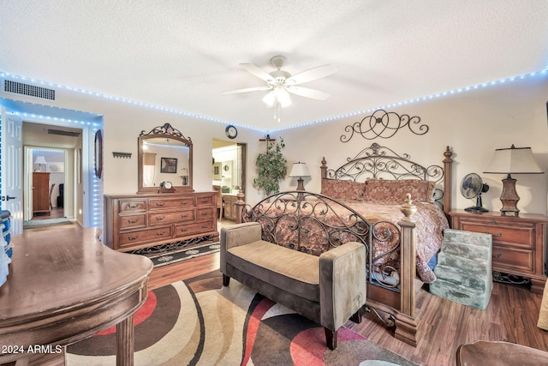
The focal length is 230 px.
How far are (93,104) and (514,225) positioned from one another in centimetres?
577

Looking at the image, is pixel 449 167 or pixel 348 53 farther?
pixel 449 167

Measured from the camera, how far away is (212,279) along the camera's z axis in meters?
2.79

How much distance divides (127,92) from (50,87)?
2.99 feet

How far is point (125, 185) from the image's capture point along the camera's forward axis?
3.84 meters

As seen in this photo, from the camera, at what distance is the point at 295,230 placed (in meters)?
2.52

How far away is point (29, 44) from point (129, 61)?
0.82 meters

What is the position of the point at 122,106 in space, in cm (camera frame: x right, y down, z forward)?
(-250, -126, 377)

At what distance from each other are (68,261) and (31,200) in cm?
834

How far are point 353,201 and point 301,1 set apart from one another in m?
2.70

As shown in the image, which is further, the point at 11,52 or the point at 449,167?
the point at 449,167

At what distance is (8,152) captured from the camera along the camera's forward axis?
9.73 ft

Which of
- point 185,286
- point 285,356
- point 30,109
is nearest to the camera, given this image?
point 285,356

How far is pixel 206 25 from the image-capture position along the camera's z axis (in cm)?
189

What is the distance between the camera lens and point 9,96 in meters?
2.87

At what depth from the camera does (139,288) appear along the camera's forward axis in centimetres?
91

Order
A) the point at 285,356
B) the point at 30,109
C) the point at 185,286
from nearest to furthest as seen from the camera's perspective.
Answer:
the point at 285,356 → the point at 185,286 → the point at 30,109

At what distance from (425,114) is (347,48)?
2.19 metres

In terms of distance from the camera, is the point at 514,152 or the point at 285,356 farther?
the point at 514,152

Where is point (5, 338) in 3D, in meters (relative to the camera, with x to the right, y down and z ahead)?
(-0.73, 0.42, 0.62)

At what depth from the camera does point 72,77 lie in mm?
2900

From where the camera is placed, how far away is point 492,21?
1832 mm

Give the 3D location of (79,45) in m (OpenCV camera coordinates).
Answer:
(-1.87, -1.32, 2.18)
